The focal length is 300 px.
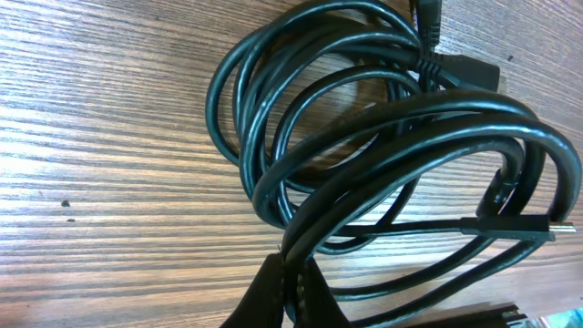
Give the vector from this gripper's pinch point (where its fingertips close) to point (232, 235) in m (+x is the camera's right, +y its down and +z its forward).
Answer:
(-0.036, 0.010, 0.089)

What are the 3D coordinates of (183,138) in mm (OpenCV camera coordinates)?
(-52, -13, 142)

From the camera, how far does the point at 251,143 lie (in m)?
0.122

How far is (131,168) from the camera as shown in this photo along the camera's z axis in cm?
14.1

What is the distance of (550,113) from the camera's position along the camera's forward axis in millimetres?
216

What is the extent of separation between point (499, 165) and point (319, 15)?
0.647ft

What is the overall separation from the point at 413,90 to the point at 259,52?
0.074 metres

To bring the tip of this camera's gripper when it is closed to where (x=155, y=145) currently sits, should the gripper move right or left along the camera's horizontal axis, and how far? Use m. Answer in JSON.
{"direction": "left", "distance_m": 0.064}

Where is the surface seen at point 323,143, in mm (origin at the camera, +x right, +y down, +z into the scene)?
(9, -6, 88)

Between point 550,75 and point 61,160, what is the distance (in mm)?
288

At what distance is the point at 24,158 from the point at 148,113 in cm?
5.5

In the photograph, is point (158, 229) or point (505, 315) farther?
point (505, 315)

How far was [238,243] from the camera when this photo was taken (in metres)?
0.189

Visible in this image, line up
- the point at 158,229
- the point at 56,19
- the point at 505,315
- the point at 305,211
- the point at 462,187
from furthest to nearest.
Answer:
the point at 505,315 → the point at 462,187 → the point at 158,229 → the point at 56,19 → the point at 305,211

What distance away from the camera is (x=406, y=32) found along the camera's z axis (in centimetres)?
12.6

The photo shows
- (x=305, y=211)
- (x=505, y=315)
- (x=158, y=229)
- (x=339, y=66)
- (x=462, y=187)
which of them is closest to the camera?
(x=305, y=211)

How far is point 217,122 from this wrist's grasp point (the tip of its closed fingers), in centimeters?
7.5

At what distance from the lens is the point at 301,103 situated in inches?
5.15

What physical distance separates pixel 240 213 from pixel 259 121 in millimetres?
77

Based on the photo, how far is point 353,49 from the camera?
4.81 inches

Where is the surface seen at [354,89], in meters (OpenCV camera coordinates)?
(0.033, -0.039, 0.154)

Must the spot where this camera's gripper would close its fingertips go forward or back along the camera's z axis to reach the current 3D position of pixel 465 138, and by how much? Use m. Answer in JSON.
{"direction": "back", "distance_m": 0.018}

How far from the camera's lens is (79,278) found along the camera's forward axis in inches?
6.54

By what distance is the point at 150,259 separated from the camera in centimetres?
17.4

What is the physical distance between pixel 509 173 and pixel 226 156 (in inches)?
4.61

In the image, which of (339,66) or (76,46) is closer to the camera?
(76,46)

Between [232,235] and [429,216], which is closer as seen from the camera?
[232,235]
